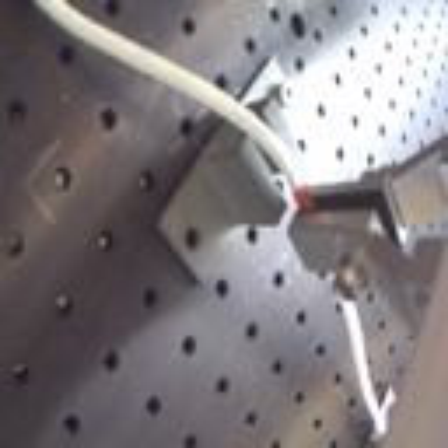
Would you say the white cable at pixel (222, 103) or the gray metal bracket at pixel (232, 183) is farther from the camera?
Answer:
the gray metal bracket
